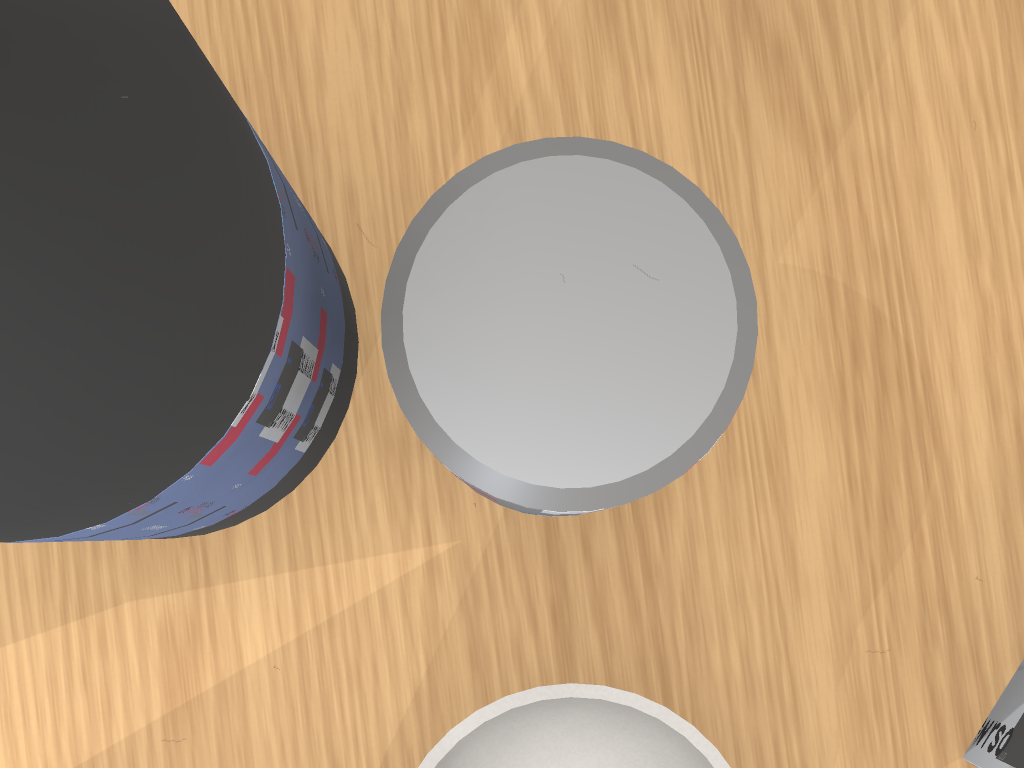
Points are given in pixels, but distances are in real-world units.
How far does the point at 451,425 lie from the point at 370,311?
128 millimetres

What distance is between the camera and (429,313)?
0.36 metres

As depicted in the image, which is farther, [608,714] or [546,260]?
[608,714]

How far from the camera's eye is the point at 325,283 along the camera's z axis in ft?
1.33

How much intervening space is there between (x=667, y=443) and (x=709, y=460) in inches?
4.86

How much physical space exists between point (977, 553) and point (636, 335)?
0.15m

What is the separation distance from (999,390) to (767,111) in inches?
3.30

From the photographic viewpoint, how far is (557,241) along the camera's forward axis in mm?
366

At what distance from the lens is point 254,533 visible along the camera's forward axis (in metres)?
0.48

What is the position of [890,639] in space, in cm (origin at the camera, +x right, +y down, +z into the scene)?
(8.6, 5.8, 48.2)

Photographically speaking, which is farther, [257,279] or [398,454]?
[398,454]

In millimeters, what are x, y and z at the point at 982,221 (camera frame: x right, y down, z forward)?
(109, -38, 489)

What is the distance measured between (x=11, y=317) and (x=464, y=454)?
0.14 m

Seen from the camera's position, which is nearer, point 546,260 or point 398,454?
point 546,260

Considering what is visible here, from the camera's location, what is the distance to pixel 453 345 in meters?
0.36

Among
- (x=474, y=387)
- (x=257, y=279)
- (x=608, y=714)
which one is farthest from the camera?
(x=608, y=714)

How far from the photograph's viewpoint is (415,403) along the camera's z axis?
0.36 metres

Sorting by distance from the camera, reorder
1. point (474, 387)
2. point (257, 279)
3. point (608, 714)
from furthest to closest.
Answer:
1. point (608, 714)
2. point (474, 387)
3. point (257, 279)

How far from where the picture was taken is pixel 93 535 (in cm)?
35.3

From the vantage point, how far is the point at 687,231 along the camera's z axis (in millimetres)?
366

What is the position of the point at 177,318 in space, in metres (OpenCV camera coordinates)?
(-0.040, -0.008, 0.253)

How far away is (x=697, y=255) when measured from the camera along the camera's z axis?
0.37 metres

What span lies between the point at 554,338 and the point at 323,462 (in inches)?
5.25
